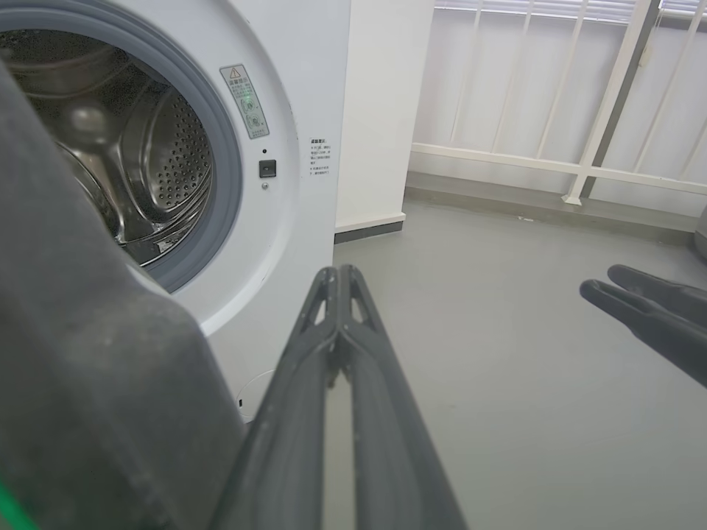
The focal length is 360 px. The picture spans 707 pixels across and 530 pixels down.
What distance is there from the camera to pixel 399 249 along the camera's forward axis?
1290mm

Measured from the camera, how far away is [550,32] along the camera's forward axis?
1.241 m

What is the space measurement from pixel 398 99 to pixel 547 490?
43.37 inches

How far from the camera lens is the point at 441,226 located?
58.32 inches

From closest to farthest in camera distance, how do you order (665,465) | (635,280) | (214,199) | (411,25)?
1. (635,280)
2. (214,199)
3. (665,465)
4. (411,25)

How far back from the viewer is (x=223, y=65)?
1.223 feet

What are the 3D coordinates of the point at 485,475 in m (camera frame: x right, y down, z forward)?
(0.228, 0.366, 0.630)

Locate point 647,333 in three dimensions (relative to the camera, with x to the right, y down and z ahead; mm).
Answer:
(129, 30, 158)

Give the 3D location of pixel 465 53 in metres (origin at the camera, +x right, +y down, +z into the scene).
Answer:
(0.440, -0.834, 1.385)

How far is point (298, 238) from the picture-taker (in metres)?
0.513

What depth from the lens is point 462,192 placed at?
165.2 cm

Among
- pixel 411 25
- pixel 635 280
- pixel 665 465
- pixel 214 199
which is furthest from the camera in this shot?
pixel 411 25

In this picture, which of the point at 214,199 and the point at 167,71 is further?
the point at 214,199

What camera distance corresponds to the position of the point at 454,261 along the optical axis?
124.6cm

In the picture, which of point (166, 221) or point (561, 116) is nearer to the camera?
point (166, 221)

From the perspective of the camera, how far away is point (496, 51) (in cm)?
134.1

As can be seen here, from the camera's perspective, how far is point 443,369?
0.831 m

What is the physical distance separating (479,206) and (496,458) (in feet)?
3.880

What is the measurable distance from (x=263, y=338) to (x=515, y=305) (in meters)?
0.783

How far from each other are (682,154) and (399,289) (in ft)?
3.925

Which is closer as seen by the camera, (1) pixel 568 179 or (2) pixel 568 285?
(2) pixel 568 285

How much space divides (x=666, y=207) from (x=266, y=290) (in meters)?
1.656

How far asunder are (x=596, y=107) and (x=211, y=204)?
146.4cm
